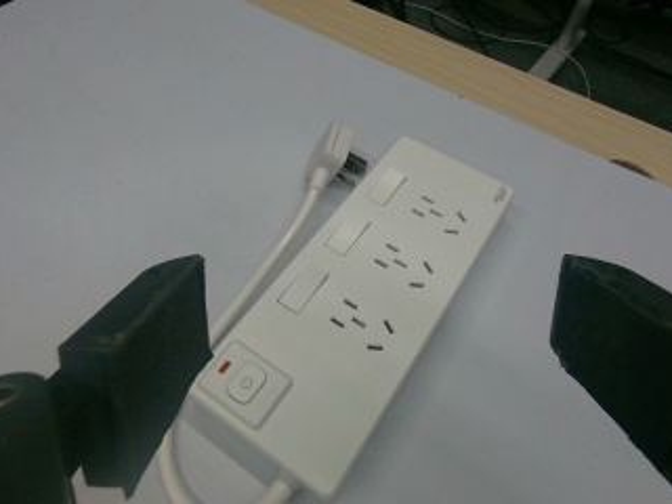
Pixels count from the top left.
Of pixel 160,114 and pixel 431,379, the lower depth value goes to pixel 431,379.
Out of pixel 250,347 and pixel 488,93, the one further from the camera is pixel 488,93.
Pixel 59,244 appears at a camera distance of 28.6 centimeters.
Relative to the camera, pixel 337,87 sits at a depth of 37.8 centimeters.
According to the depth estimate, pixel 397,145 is 30.8 centimeters from the camera.
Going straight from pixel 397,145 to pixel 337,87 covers 10.4 centimeters.
